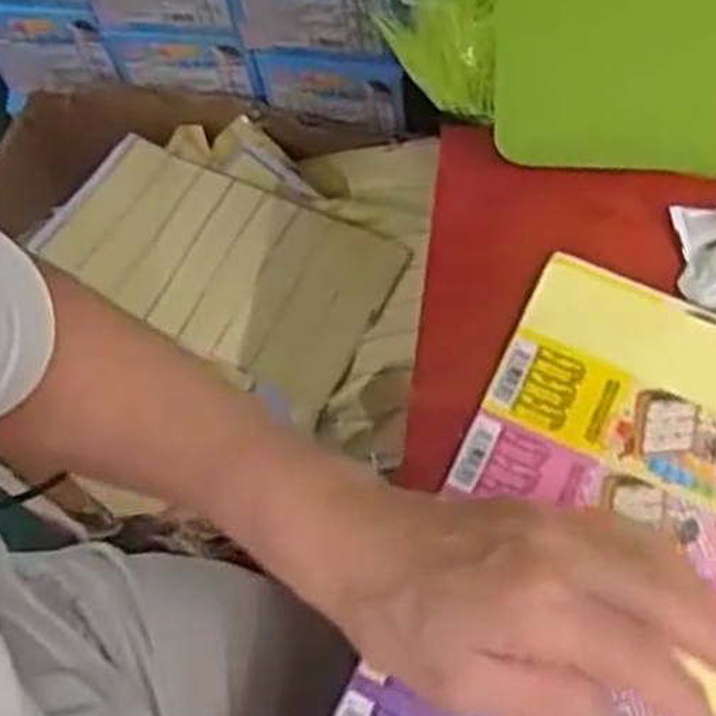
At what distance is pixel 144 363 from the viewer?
1.257 feet

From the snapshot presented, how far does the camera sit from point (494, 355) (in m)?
0.45

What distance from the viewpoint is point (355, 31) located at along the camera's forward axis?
0.87m

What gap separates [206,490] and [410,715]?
12.3cm

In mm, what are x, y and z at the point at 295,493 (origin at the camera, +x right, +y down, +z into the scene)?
(-20, 45, 356)

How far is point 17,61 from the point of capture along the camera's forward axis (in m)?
1.05

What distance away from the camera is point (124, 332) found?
39.7 cm

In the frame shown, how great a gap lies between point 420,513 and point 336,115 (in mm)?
683

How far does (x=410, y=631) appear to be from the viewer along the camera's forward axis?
0.33m

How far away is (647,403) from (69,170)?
2.673ft

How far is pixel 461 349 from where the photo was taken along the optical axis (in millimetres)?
453

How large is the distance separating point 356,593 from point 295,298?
0.64 meters

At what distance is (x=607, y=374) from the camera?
0.43 m

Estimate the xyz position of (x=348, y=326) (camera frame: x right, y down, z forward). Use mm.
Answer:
(-7, -33, 939)

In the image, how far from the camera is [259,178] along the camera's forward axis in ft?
3.42

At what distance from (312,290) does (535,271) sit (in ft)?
1.72

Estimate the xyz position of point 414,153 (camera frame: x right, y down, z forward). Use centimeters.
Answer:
(5.8, -20.7, 96.1)

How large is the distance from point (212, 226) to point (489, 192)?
56.9 cm
